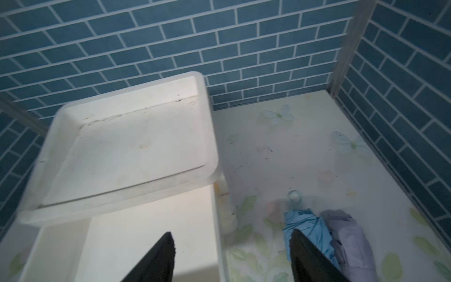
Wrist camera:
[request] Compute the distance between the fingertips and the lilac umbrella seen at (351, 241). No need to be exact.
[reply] My estimate: 338 mm.
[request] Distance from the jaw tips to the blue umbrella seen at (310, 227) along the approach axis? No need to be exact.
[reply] That'd be 151 mm.
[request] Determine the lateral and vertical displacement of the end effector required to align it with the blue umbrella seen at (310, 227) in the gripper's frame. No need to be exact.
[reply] The gripper should go 160 mm right and 182 mm down.
